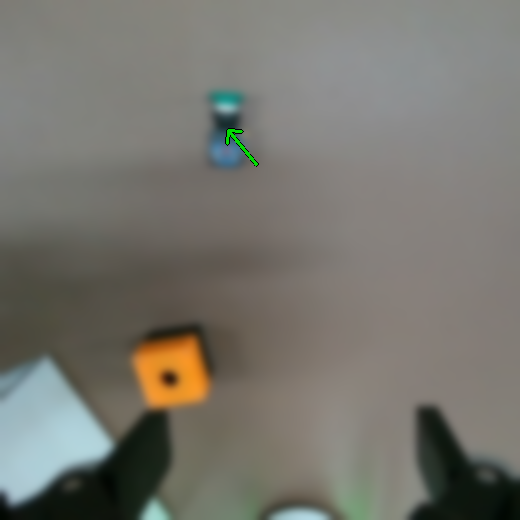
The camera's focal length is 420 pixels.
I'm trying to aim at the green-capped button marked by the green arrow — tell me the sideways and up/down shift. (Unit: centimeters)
9.0 cm to the left; 17.0 cm up

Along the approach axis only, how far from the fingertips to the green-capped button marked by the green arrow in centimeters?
32.6 cm

